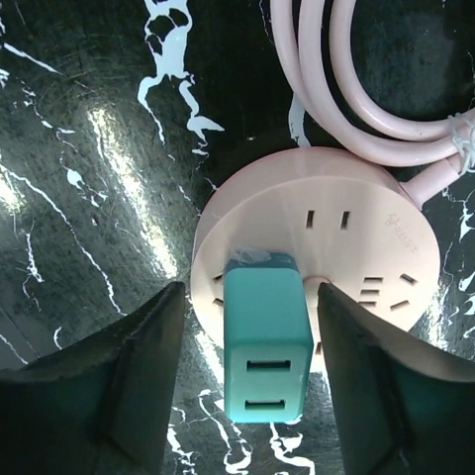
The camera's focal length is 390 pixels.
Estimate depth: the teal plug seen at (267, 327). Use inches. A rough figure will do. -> Around 5 in.
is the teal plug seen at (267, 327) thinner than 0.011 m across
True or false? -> false
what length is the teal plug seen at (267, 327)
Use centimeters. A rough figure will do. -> It's 6 cm long.
